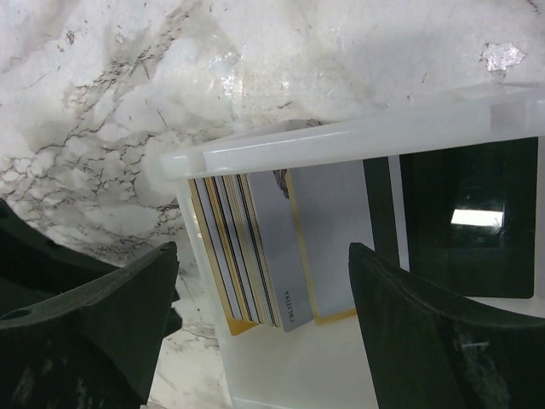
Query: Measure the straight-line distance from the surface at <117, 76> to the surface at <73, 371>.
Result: ~19.1 cm
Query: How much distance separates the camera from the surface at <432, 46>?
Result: ~14.3 cm
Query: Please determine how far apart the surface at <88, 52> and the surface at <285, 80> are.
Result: ~13.7 cm
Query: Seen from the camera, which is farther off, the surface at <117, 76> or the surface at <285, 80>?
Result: The surface at <117, 76>
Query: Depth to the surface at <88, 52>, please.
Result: ~21.3 cm
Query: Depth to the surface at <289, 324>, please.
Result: ~17.3 cm
